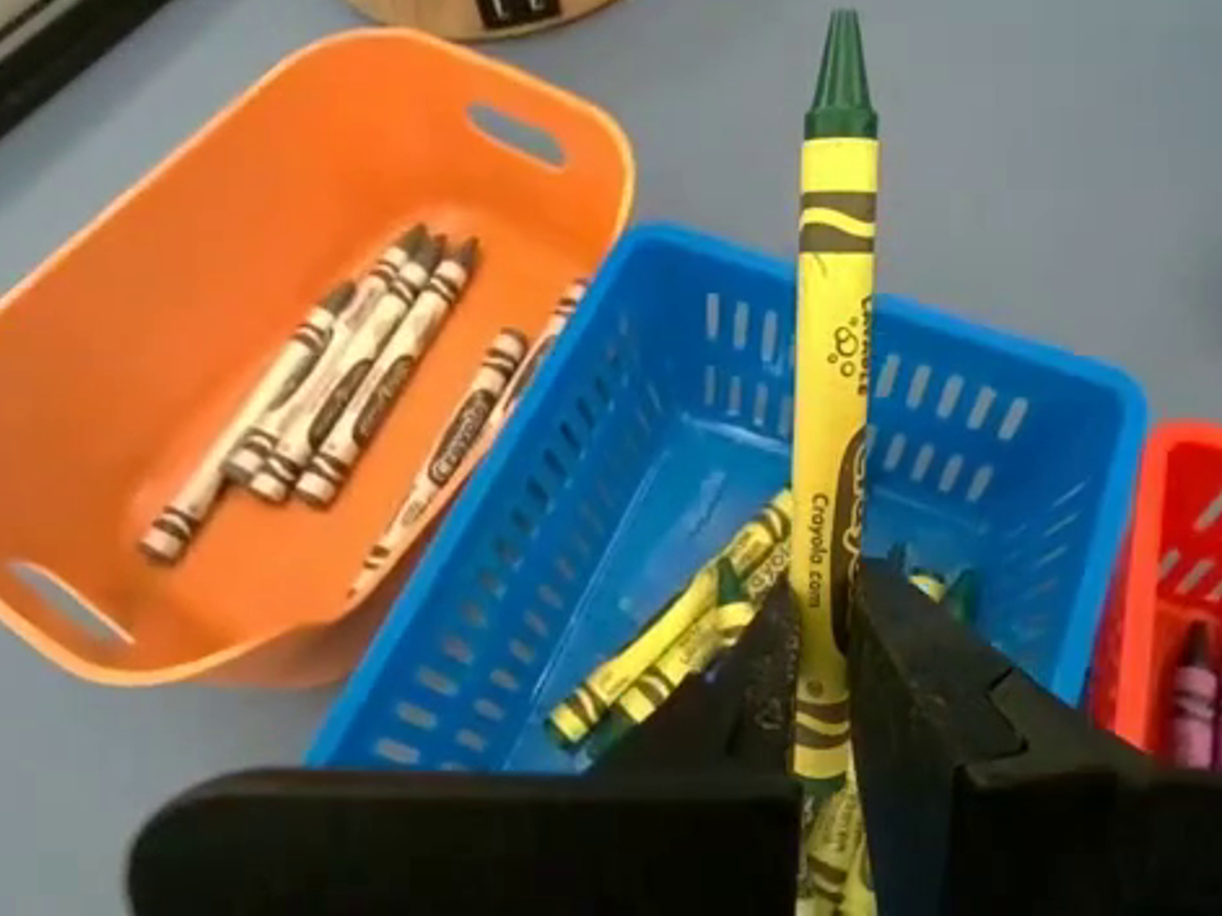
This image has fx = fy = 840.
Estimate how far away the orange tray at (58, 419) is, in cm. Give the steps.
Physical size ≈ 16.1 cm
Opposite edges: (49, 655), (430, 36)
Size in pixels = √((430 - 49)² + (655 - 36)²) = 727 px
Distance = focal length · physical size / size in pixels = 840 · 16.1 / 727 = 18.6 cm
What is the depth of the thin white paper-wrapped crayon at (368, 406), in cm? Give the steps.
Physical size ≈ 8.7 cm
Opposite edges: (308, 498), (476, 243)
Size in pixels = √((476 - 308)² + (498 - 243)²) = 305 px
Distance = focal length · physical size / size in pixels = 840 · 8.7 / 305 = 24.0 cm
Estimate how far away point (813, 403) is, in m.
0.093
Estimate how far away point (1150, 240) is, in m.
0.243
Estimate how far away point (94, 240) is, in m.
0.187
